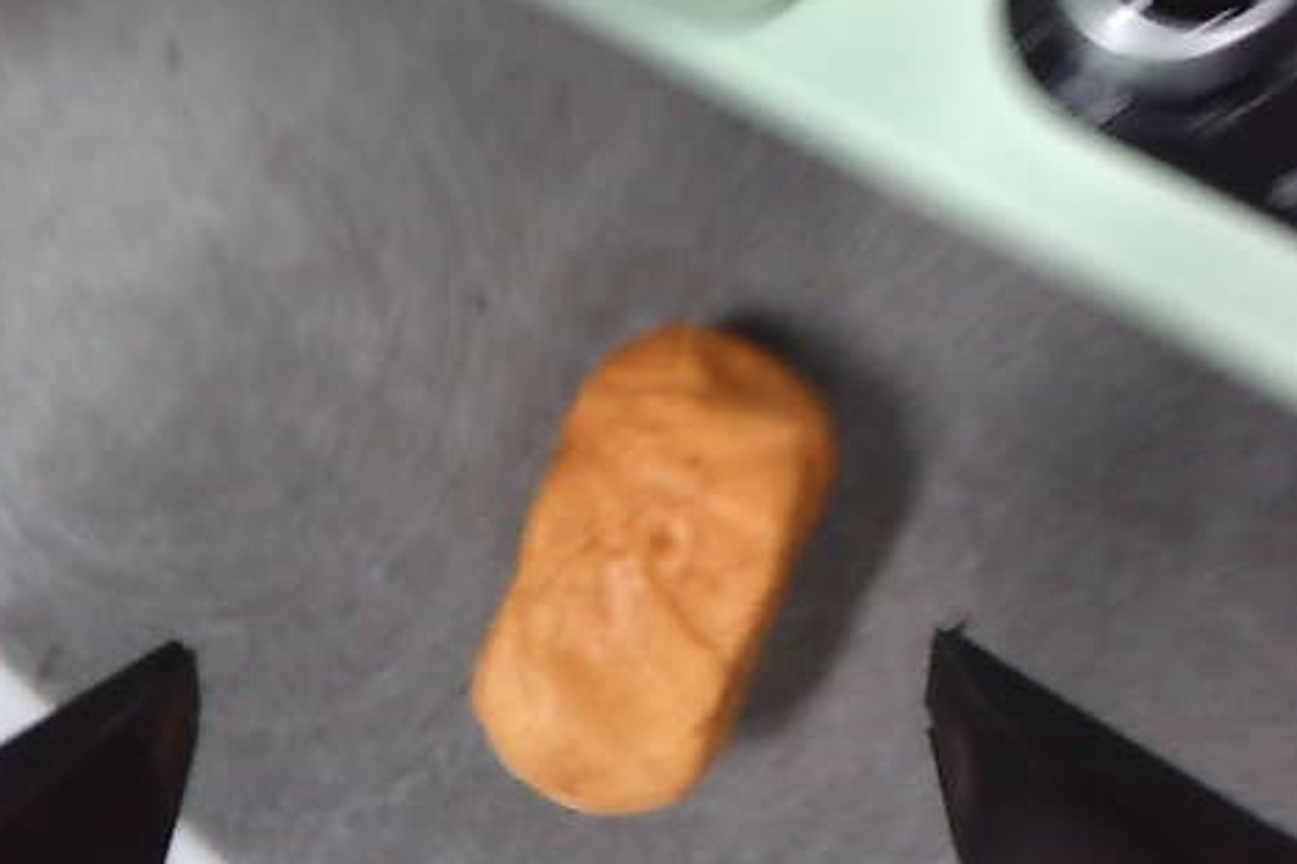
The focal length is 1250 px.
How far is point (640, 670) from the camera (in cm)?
21.7
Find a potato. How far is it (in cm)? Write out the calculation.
Position in the image: (679, 507)
Edges: (554, 798), (743, 344)
Size in pixels = √((743 - 554)² + (798 - 344)²) = 492 px
Physical size ≈ 8.9 cm
Distance = focal length × physical size / size in pixels = 1250 × 8.9 / 492 = 22.6 cm
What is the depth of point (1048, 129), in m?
0.20
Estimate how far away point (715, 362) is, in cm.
23.1
